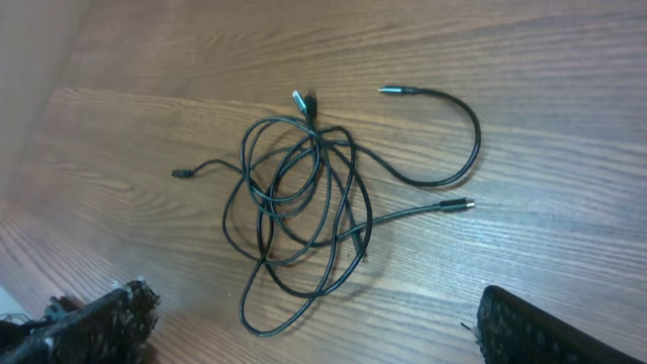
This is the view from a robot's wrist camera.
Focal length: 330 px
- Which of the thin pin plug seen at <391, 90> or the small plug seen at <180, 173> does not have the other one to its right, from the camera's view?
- the thin pin plug
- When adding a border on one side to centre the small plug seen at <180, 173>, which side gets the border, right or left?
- left
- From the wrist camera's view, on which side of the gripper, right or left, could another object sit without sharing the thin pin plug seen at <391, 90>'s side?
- left
